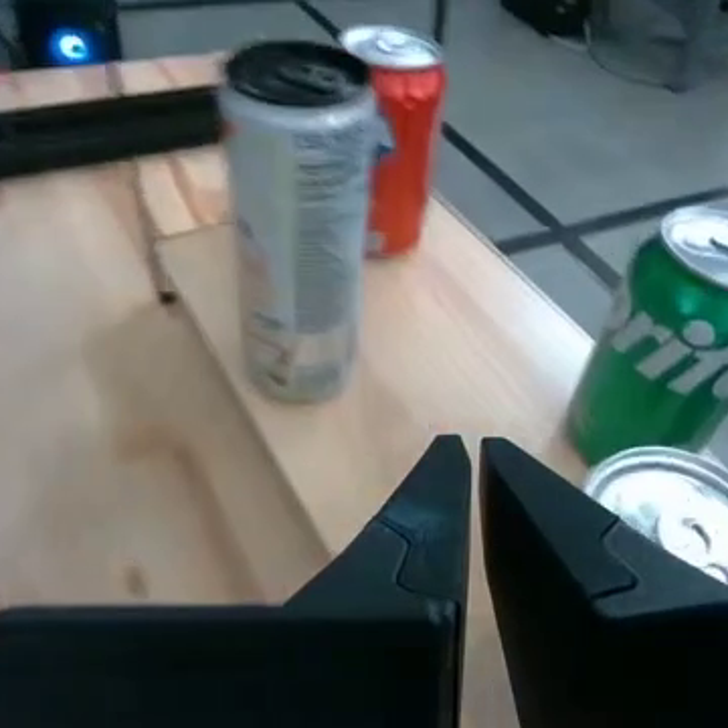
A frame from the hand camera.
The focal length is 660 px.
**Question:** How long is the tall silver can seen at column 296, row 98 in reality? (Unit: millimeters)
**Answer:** roughly 160 mm

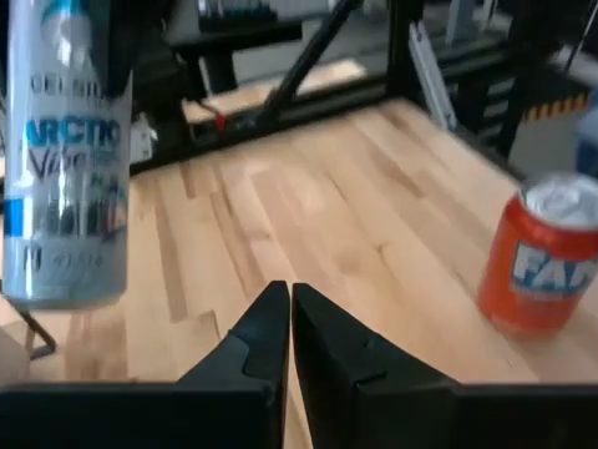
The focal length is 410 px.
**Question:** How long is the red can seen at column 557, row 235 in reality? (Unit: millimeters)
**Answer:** roughly 126 mm

